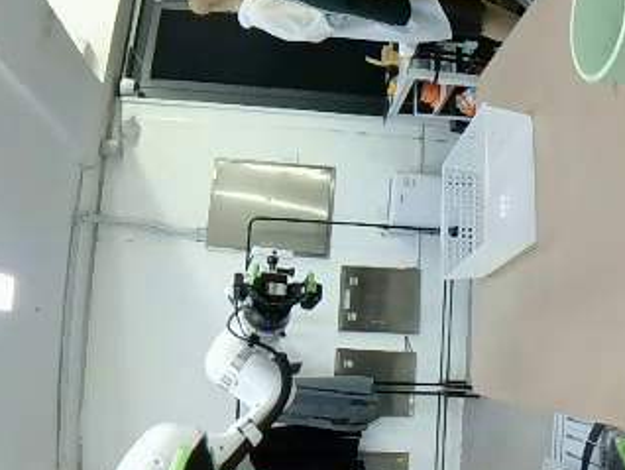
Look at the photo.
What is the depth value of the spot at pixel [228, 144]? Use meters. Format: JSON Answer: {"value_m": 4.35}
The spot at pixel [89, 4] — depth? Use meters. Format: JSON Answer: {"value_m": 4.00}
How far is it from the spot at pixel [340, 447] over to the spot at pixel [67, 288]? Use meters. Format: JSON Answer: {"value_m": 1.77}
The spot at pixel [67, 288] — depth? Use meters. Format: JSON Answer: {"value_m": 3.80}
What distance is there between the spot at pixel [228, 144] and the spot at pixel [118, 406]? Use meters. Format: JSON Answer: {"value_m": 1.69}
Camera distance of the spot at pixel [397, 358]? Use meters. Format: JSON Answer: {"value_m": 4.08}
